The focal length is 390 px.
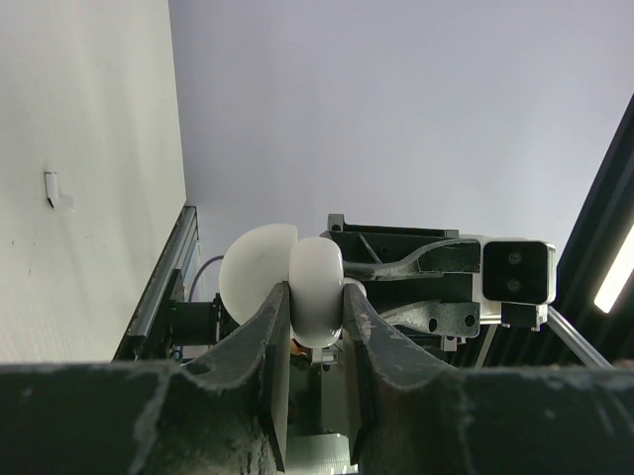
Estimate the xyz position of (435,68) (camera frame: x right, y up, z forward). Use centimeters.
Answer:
(21.2, 31.8, 72.7)

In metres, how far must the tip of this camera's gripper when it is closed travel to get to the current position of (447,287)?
0.12

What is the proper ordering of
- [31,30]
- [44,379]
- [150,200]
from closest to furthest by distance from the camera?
[44,379] < [31,30] < [150,200]

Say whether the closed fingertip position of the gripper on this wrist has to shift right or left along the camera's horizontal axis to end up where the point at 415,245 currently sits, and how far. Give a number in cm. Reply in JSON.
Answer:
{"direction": "right", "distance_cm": 6.0}

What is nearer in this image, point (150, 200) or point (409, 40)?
point (150, 200)

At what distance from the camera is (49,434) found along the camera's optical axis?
1.17 inches

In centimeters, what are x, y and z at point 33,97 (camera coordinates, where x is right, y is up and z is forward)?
(-18.0, 8.6, 23.7)

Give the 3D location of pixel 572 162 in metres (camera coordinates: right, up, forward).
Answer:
(0.561, 0.167, 0.863)

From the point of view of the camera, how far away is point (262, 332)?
9.3 centimetres

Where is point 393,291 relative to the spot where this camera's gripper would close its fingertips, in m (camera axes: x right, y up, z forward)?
(0.045, -0.014, 0.084)

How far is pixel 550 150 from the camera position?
842mm

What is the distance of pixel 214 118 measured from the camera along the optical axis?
723 millimetres

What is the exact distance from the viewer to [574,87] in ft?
2.55

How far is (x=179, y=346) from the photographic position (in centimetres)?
56.9

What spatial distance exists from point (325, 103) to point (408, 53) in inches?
6.95

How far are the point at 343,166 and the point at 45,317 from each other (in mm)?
627

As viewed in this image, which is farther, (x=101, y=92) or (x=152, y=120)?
(x=152, y=120)

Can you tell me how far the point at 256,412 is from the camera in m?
0.06

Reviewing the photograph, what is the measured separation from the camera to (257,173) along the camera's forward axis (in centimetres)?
78.8

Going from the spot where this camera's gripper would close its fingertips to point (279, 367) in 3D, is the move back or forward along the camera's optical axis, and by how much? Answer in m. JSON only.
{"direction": "back", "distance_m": 0.050}

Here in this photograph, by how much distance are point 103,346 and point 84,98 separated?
21.5 centimetres

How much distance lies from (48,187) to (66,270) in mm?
64

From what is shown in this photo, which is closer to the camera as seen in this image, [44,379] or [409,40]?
[44,379]

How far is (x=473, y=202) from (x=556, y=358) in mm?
2105

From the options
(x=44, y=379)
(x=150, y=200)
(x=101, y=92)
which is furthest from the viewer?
(x=150, y=200)

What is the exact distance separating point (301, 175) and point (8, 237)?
615 mm

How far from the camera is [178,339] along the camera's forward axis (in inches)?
20.81
